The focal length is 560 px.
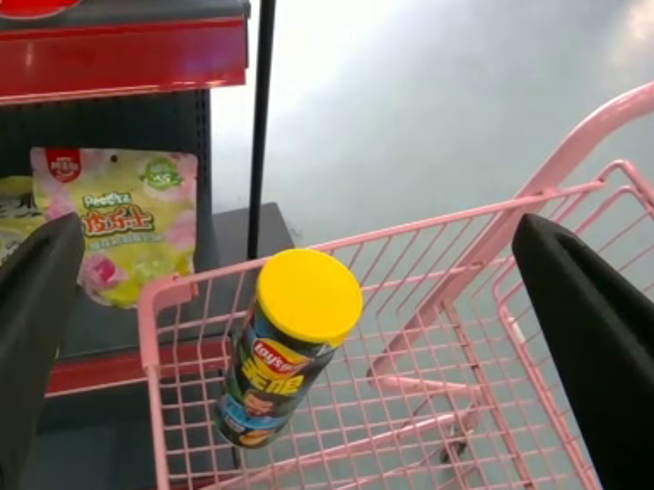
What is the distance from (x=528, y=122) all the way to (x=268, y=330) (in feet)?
5.44

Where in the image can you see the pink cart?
[393,226]

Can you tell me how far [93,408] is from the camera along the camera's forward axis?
95.7 centimetres

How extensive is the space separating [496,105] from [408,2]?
0.55m

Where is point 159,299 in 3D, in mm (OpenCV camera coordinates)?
(-134, 44, 430)

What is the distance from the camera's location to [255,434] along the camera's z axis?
46.7cm

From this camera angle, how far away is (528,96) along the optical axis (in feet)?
6.17

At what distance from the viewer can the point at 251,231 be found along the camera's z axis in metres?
1.19

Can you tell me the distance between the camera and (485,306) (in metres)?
1.32

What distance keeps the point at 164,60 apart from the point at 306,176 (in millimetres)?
1251

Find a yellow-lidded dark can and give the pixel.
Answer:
[286,347]

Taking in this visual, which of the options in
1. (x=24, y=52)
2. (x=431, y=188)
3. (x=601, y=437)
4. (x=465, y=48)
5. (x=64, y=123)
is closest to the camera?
(x=601, y=437)

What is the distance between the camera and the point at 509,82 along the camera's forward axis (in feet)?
6.25

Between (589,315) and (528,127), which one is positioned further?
(528,127)

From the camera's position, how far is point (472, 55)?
6.433 feet

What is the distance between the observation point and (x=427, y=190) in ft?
5.23

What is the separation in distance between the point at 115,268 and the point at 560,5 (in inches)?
84.58

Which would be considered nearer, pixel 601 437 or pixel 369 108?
pixel 601 437

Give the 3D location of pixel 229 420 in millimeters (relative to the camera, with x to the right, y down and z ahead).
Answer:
(-84, 151, 465)
